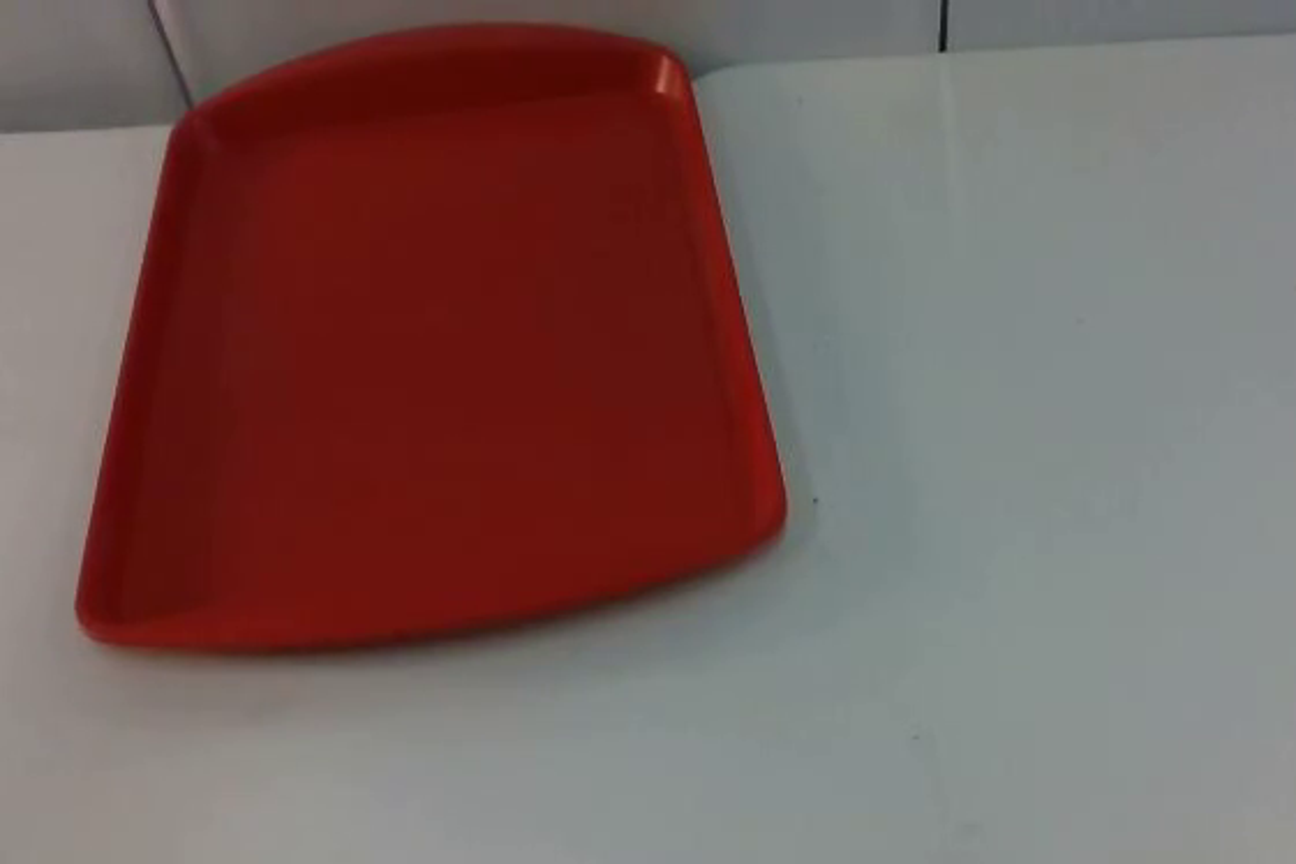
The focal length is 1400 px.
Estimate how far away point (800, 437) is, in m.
0.550
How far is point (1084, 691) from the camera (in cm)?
46.4
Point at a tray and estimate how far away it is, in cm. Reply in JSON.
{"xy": [430, 326], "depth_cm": 60.6}
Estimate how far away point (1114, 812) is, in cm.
43.5
